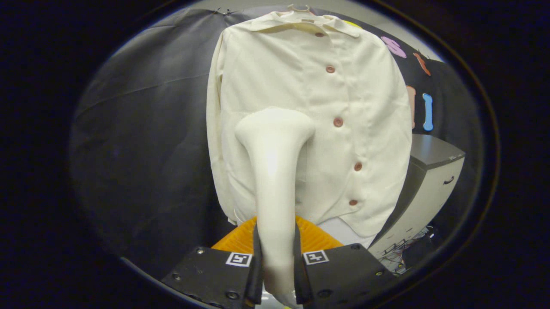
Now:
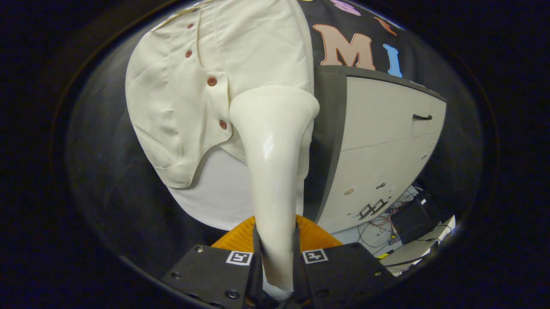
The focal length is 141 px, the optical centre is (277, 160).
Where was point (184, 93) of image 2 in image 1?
[335, 161]
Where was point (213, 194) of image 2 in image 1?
hidden
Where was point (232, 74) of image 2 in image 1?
[379, 157]
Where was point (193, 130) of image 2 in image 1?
[329, 196]
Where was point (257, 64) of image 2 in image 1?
[393, 152]
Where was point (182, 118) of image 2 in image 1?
[322, 184]
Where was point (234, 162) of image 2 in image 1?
[347, 223]
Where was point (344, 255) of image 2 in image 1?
on the gripper
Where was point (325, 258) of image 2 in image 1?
on the gripper
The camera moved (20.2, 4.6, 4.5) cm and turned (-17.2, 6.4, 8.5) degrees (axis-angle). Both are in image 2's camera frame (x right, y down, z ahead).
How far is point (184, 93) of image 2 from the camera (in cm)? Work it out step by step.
Same point in image 1: (335, 161)
Lens distortion: too large to triangulate
Depth by eye ≈ 15.6 cm
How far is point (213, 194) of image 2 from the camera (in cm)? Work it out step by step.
Same point in image 1: hidden, so can't triangulate
Depth by eye ≈ 29.0 cm
